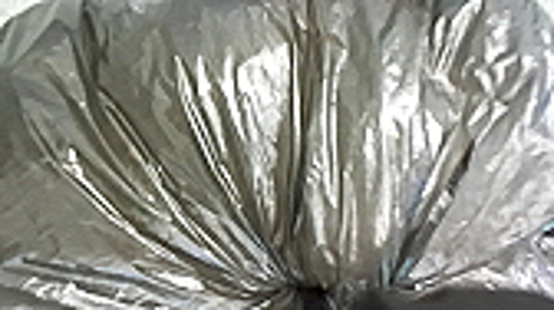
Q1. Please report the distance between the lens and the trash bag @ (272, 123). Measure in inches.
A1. 5.0 inches

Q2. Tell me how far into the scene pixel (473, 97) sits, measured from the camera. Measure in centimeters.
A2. 12.4 centimeters

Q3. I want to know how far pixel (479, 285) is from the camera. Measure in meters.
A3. 0.142 meters

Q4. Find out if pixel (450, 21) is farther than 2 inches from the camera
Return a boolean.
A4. true

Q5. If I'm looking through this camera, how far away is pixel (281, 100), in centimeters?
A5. 12.7 centimeters

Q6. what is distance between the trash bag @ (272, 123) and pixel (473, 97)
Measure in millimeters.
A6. 84 millimeters

